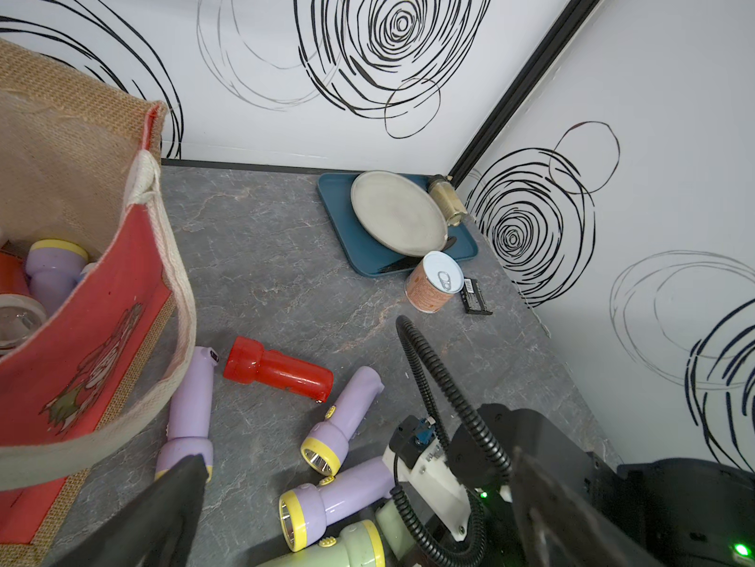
How much jaw opening does the tan can seen at (x=434, y=282) require? -> about 68 mm
how big is the tan can seen at (x=434, y=282) lengthwise -> about 95 mm
Which one is more distant from the lens: the tan can seen at (x=434, y=282) or the red flashlight seen at (x=252, y=365)? -> the tan can
